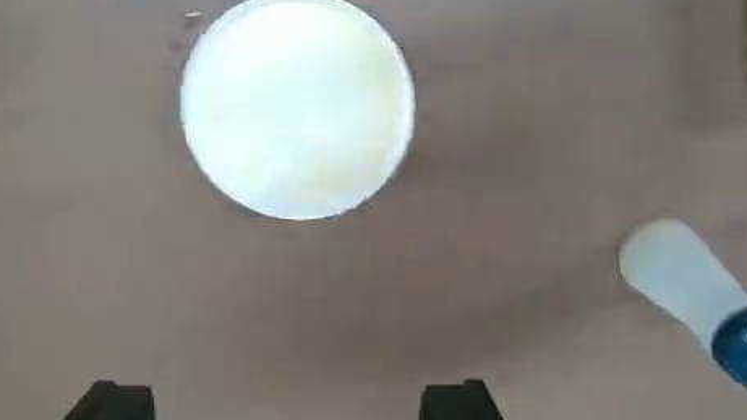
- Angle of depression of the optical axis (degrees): 70
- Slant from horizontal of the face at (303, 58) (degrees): 5
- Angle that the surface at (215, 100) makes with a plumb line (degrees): 72
